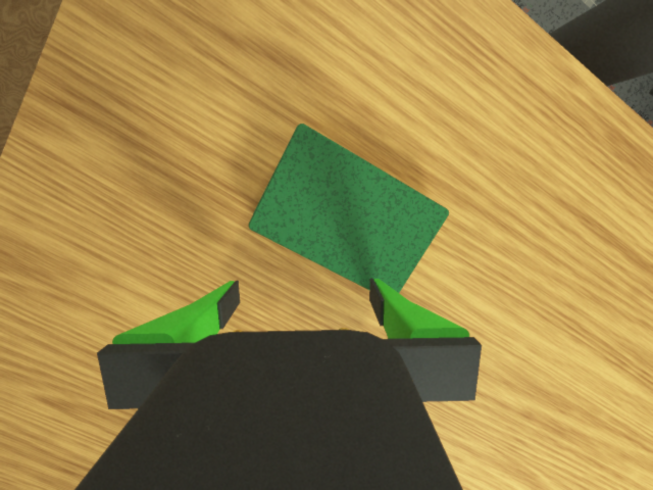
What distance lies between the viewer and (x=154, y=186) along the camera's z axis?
182mm

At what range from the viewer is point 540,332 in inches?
8.83

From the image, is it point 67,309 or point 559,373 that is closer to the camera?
point 67,309

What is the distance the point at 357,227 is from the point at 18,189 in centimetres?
20.9

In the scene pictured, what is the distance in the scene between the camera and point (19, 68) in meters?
0.464

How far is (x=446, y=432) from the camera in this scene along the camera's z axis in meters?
0.242

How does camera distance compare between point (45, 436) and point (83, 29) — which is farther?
point (45, 436)

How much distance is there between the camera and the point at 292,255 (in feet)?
0.651

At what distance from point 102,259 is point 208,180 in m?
0.089

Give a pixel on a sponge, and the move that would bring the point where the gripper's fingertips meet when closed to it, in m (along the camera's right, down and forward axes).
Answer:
(346, 212), offset (0.024, -0.045, -0.007)

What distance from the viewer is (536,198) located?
0.653 feet

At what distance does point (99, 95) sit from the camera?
0.554ft

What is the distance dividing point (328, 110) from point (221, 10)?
79 mm

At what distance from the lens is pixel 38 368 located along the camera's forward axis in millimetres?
207

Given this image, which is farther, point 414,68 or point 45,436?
point 45,436

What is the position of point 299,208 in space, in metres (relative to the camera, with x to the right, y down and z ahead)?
(-0.015, -0.020, 0.163)

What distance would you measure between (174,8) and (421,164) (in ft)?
0.554

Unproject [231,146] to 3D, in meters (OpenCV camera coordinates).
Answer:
(-0.059, -0.061, 0.180)
